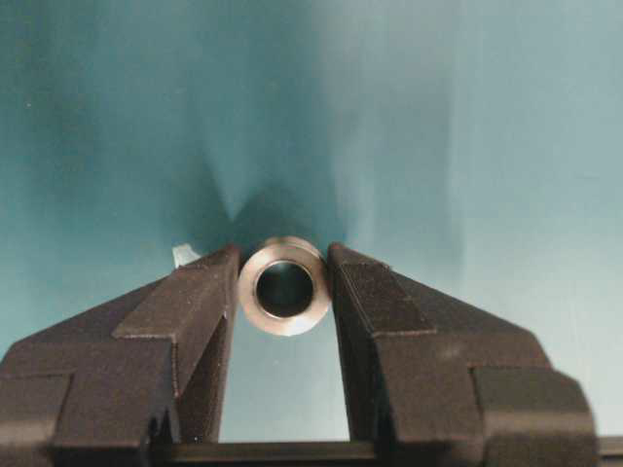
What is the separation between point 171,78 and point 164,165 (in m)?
0.02

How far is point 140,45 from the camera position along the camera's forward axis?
150mm

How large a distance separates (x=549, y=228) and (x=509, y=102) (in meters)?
0.04

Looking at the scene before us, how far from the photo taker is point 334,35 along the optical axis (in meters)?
0.15

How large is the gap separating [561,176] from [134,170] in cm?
11.0

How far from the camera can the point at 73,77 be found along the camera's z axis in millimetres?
151

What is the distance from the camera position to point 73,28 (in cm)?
14.8

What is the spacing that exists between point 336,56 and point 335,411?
94 mm

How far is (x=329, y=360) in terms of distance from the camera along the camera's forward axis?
166mm

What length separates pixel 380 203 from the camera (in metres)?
0.16

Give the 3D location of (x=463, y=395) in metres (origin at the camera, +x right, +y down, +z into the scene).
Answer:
(0.019, 0.019, 0.071)

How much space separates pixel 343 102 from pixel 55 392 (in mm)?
105

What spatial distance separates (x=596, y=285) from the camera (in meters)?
0.17

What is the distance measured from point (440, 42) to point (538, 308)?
0.248 feet

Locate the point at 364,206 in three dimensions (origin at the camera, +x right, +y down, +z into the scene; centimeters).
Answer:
(1.7, -0.6, 16.0)

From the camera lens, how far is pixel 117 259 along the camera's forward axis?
15.9 centimetres

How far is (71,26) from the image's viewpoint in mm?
148

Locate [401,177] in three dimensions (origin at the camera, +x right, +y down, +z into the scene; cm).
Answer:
(2.6, -1.3, 15.9)
